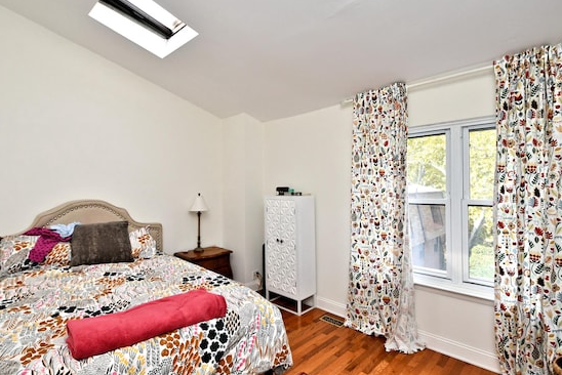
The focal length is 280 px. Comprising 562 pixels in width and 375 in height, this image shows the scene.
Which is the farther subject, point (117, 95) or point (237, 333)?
point (117, 95)

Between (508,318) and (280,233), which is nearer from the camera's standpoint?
(508,318)

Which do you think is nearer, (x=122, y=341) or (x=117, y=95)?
(x=122, y=341)

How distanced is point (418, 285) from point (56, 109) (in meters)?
3.82

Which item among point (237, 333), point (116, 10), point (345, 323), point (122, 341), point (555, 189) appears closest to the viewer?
point (122, 341)

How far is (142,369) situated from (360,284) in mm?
2143

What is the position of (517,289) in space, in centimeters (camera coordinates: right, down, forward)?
(167, 72, 203)

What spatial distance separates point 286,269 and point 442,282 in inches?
59.4

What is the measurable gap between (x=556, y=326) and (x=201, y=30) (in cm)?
331

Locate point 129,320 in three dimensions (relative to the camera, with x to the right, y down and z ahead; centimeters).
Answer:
(-70, 61, 124)

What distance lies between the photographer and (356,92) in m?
2.84

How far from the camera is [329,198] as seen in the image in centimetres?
319

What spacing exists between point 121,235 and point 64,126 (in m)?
1.24

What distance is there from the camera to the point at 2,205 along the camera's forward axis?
233cm

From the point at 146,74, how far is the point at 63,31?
797mm

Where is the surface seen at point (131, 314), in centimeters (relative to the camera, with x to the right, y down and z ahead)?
(-73, 62, 131)

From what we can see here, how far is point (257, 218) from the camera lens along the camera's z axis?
3799 mm

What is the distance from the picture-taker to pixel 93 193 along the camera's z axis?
284cm

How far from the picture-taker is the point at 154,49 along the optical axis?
264cm

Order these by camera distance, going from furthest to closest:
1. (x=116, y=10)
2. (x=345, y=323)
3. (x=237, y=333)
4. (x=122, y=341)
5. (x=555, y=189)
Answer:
(x=345, y=323) → (x=116, y=10) → (x=555, y=189) → (x=237, y=333) → (x=122, y=341)

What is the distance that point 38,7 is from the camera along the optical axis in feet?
7.54

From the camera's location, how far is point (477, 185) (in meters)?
2.36

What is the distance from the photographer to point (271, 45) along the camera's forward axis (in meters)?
2.31
